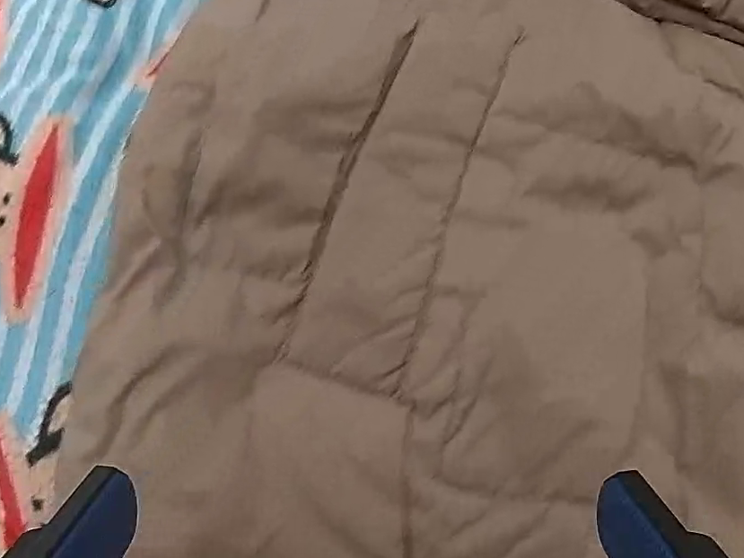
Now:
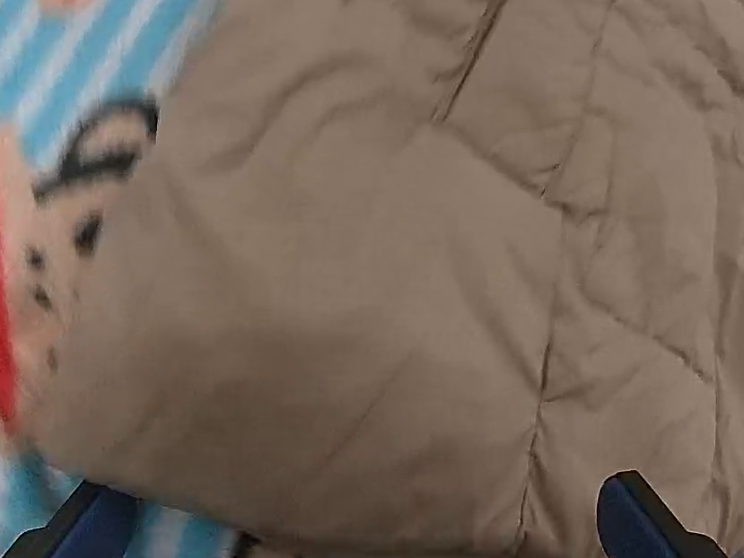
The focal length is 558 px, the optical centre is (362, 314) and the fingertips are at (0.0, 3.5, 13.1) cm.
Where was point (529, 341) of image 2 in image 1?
[380, 535]
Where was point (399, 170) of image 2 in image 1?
[231, 423]
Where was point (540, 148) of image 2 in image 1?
[381, 354]
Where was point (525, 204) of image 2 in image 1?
[372, 412]
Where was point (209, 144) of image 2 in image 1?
[85, 444]
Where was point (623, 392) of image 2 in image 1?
out of view
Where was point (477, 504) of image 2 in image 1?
out of view
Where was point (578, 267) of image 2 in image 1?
[430, 459]
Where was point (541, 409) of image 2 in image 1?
out of view
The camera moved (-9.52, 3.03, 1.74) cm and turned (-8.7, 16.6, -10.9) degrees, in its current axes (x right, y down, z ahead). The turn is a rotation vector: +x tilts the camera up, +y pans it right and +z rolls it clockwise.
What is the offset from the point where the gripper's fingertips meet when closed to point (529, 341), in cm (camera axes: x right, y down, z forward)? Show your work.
Match in image 1: (380, 535)
Lens distortion: small
Corrected for the turn = (380, 535) rotated by (8.7, -16.6, 10.9) degrees = (184, 433)
Disparity in x = 184 − 529 = -345 px
Pixels from centre = 184 − 362 = -178 px
Depth = (focal length × move right − pixels from centre × move ahead) ÷ disparity = (558 × (-9.52) − (-178) × 1.74) ÷ (-345) = (-5312.16 − (-309.72)) ÷ (-345) = -5002.44 ÷ (-345) = 14.5 cm
Right of the camera ≈ 4.5 cm
Down from the camera ≈ 0.7 cm
From the fingertips = (right, down, depth) − fingertips = (4.5, 0.7, 14.5) − (0.0, 3.5, 13.1) = (4.5, -2.8, 1.4) cm
Between the fingers? no
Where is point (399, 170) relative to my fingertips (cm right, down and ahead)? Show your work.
Match in image 1: (231, 423)
Lens distortion: small
Corrected for the turn = (231, 423) rotated by (8.7, -16.6, 10.9) degrees = (34, 299)
Disparity in x = 34 − 399 = -365 px
Pixels from centre = 34 − 362 = -328 px
Depth = (focal length × move right − pixels from centre × move ahead) ÷ disparity = (558 × (-9.52) − (-328) × 1.74) ÷ (-365) = (-5312.16 − (-570.72)) ÷ (-365) = -4741.44 ÷ (-365) = 13.0 cm
Right of the camera ≈ 0.9 cm
Down from the camera ≈ -3.5 cm
From the fingertips = (right, down, depth) − fingertips = (0.9, -3.5, 13.0) − (0.0, 3.5, 13.1) = (0.9, -7.0, -0.1) cm
Between the fingers? no
